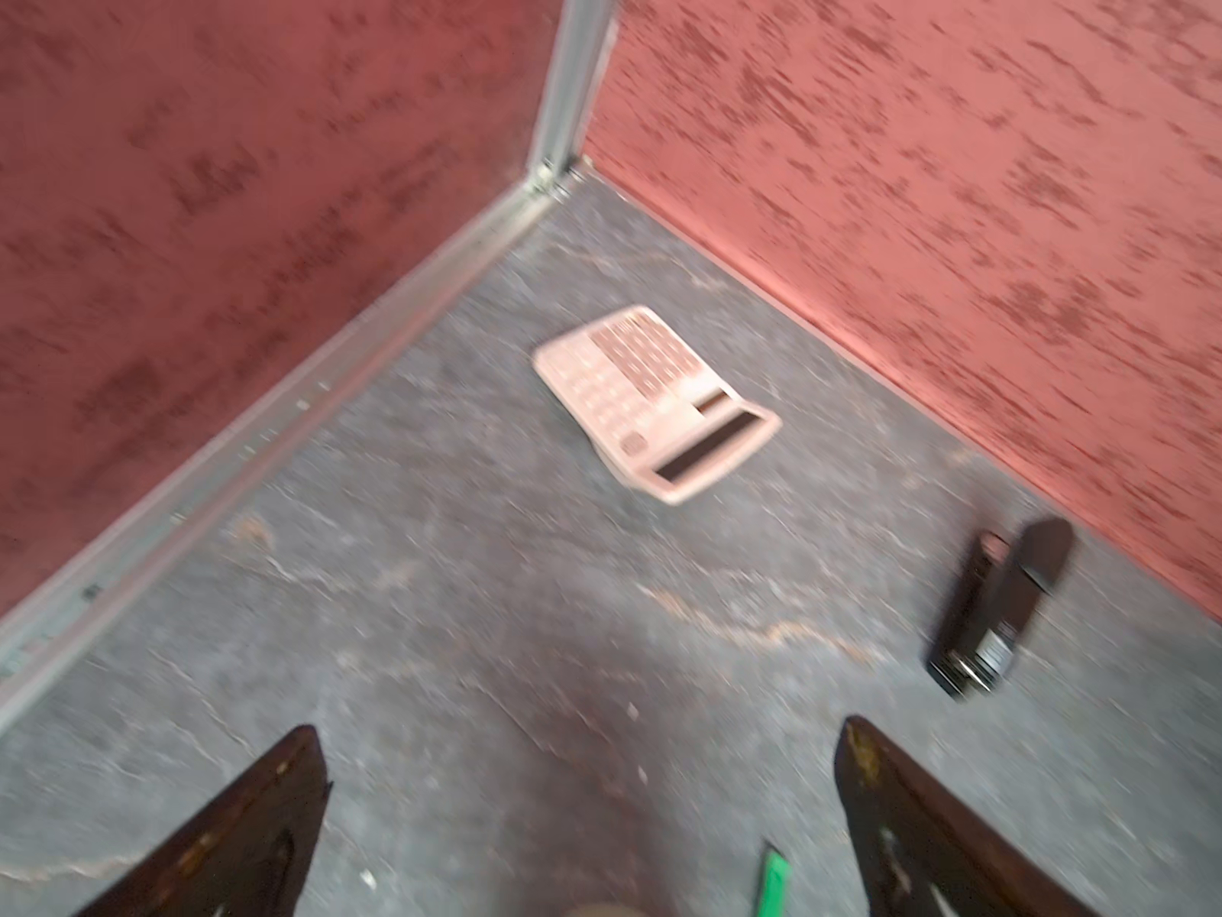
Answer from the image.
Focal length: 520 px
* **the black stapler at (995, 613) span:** 6 inches
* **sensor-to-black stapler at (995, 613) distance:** 14 inches
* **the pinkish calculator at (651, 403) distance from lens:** 14 inches
